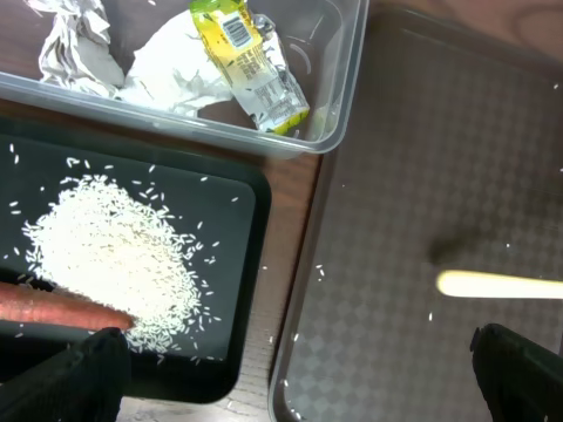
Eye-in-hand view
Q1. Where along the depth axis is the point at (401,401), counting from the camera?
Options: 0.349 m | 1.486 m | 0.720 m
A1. 0.349 m

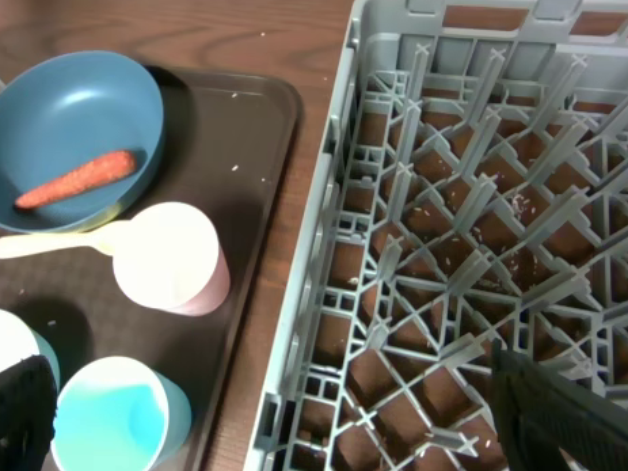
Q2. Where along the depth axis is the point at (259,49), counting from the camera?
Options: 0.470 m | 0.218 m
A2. 0.470 m

